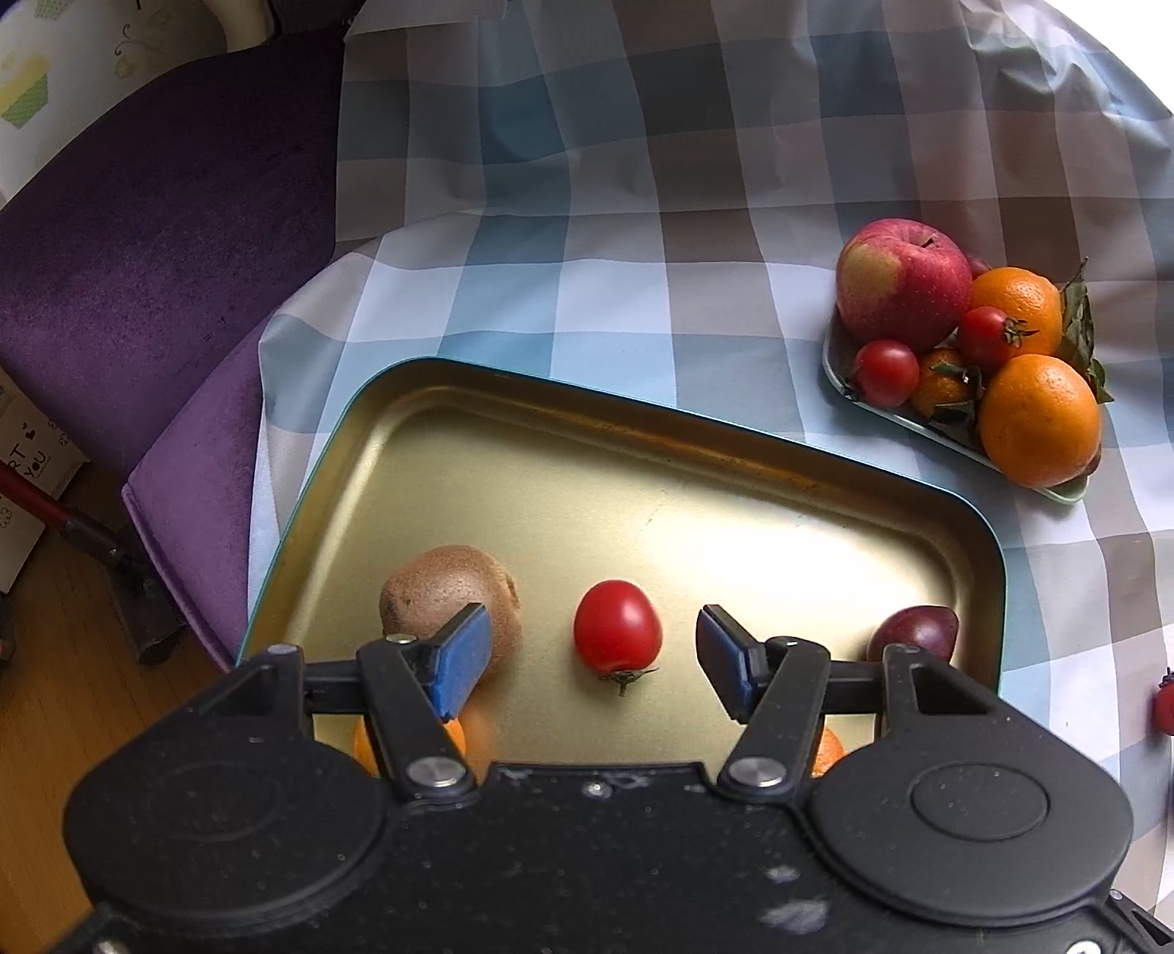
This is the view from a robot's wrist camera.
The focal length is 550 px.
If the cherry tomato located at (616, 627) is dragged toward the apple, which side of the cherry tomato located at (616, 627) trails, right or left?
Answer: Left
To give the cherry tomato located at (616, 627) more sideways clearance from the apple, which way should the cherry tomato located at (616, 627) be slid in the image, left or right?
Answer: Left
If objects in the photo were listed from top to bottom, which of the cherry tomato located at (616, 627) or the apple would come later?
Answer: The cherry tomato
